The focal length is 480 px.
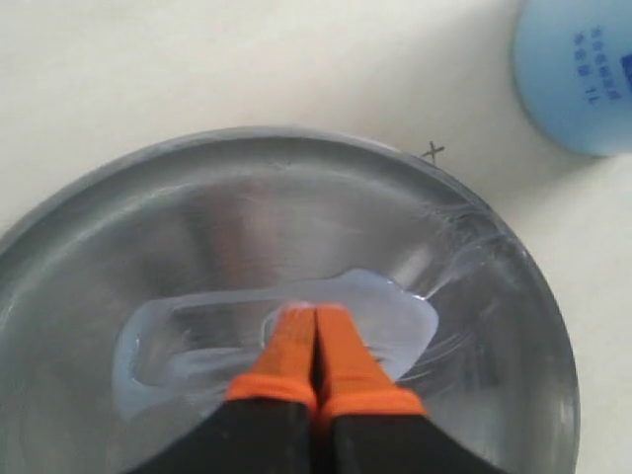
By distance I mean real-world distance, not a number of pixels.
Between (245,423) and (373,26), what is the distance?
167 mm

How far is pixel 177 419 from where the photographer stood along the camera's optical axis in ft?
0.64

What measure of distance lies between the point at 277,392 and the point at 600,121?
16.0 centimetres

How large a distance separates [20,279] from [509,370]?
7.86 inches

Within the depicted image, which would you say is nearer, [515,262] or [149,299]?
[149,299]

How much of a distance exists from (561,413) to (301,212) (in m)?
0.15

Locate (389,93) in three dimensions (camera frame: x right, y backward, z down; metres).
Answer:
(0.031, -0.198, -0.050)

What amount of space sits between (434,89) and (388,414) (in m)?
0.16

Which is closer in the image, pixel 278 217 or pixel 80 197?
pixel 80 197

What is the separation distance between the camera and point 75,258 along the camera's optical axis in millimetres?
175

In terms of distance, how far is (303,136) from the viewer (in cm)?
17.6

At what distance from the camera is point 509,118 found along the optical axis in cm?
21.0

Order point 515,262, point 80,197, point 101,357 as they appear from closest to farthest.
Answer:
point 80,197, point 101,357, point 515,262

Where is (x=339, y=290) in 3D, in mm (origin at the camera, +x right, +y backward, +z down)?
(10, -201, 31)

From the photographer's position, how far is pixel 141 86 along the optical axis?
18.0 centimetres

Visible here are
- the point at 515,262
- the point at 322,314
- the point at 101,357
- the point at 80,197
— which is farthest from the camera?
the point at 515,262

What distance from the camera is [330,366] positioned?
8.9 centimetres

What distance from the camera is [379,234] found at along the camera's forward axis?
0.20 m

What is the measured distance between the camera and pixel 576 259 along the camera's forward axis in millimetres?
223

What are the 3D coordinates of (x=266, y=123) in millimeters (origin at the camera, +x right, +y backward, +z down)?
(-19, -190, -36)

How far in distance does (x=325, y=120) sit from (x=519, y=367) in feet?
0.45

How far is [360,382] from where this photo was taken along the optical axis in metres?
0.08

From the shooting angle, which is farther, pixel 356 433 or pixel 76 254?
pixel 76 254
